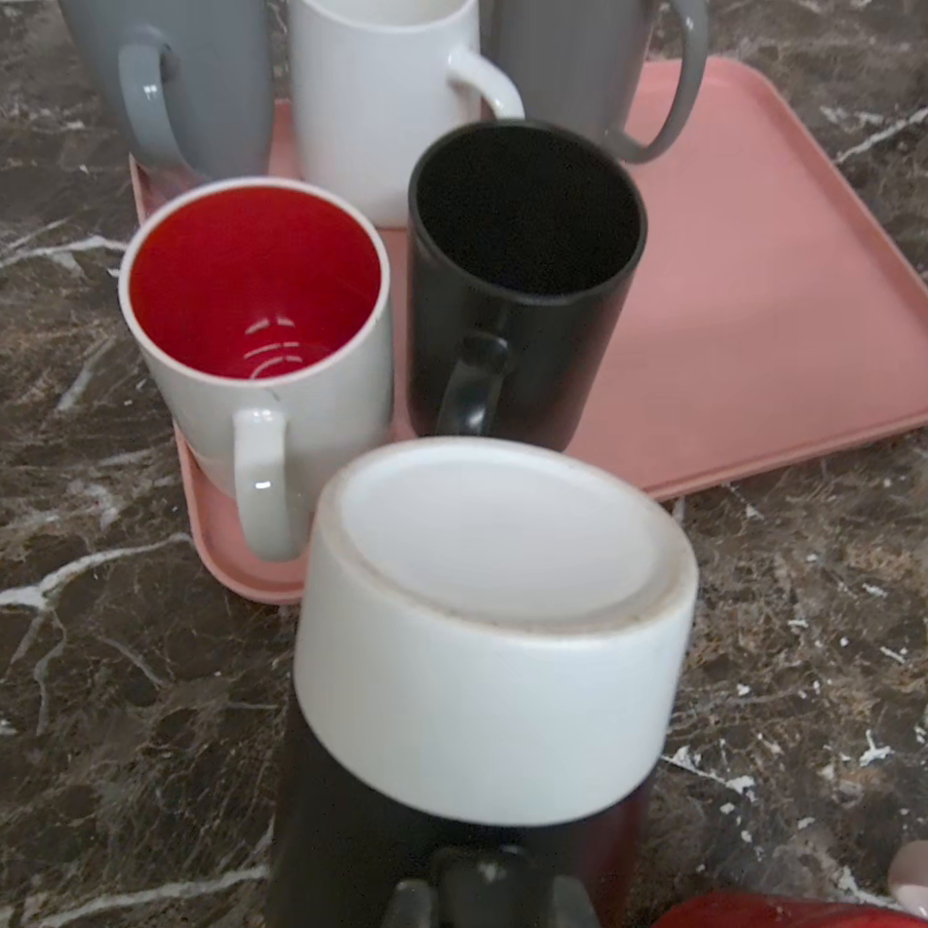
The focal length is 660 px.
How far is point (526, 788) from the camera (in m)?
0.096
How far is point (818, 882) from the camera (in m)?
0.232
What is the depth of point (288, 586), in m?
0.246
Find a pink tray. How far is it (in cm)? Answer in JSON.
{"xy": [788, 349], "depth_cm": 33.3}
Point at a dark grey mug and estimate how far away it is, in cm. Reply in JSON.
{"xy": [171, 28], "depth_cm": 24.5}
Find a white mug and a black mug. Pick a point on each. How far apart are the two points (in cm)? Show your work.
White mug: at (391, 73), depth ≈ 27.2 cm
Black mug: at (527, 215), depth ≈ 25.5 cm
Difference in the image plane ≈ 8.4 cm
Depth difference = 27.2 − 25.5 = 1.7 cm
Straight-line distance = √(difference in the image plane² + depth difference²) = √(8.4² + 1.7²) = 8.6 cm
